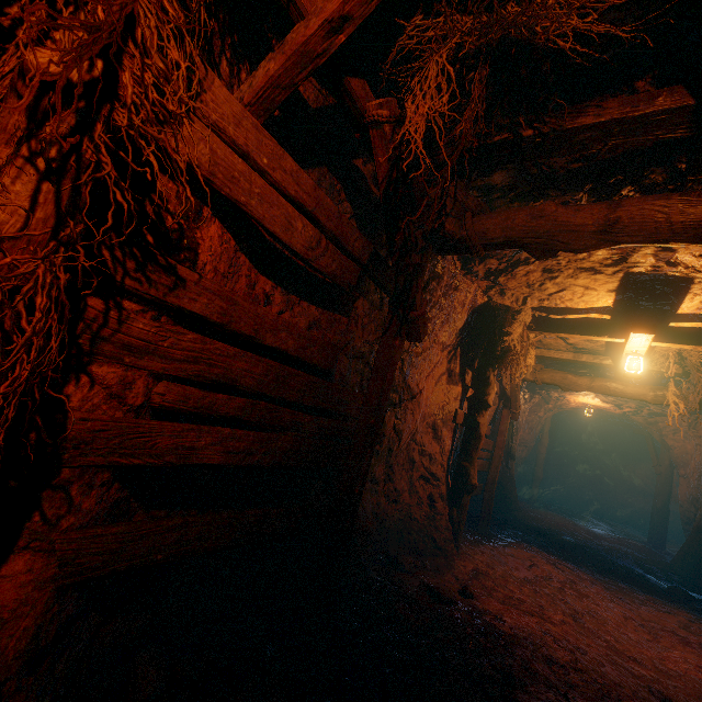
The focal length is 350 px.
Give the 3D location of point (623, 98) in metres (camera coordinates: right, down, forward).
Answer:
(1.78, -1.65, 2.29)

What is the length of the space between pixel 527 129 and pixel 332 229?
160 cm

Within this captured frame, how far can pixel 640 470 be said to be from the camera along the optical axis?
17312mm

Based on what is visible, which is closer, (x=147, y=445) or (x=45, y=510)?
(x=45, y=510)

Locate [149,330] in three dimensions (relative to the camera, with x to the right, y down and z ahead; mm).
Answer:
(-988, -100, 1724)

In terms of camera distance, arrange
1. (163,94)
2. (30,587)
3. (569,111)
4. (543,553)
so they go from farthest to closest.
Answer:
(543,553) > (569,111) > (163,94) > (30,587)

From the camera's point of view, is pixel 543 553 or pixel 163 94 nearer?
pixel 163 94

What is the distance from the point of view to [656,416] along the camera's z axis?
1237 centimetres

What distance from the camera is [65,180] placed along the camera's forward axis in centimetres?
111

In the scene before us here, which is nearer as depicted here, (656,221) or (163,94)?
(163,94)

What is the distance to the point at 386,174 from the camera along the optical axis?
2.57m

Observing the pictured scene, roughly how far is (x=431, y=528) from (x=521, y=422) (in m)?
8.96

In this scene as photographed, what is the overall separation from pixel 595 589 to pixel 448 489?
3.11 m

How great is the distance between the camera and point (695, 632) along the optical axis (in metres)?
5.26

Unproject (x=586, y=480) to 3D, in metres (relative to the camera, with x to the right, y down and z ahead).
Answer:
(12.20, 6.74, 18.20)

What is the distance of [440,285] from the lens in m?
5.15

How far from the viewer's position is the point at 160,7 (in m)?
1.26

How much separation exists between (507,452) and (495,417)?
2.84 m

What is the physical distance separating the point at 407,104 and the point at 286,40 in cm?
77

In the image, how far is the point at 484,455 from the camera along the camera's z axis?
26.1 ft

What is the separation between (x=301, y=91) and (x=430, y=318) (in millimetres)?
3230

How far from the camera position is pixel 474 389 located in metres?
6.34

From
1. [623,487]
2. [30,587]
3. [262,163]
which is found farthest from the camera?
[623,487]
